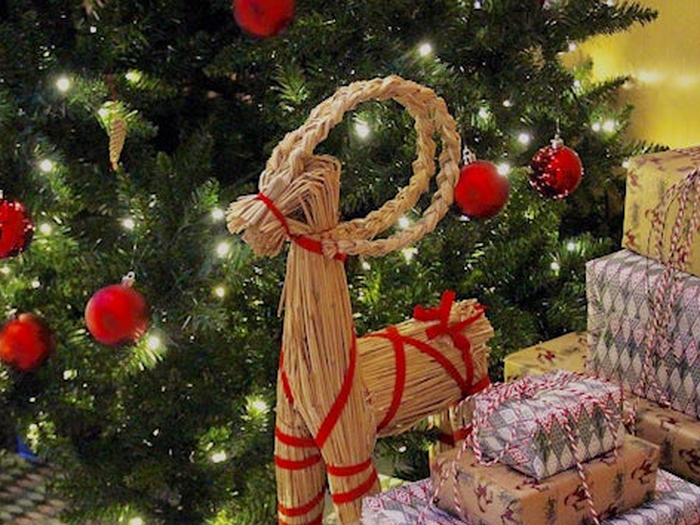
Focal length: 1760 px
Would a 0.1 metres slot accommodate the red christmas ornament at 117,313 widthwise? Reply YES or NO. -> YES.
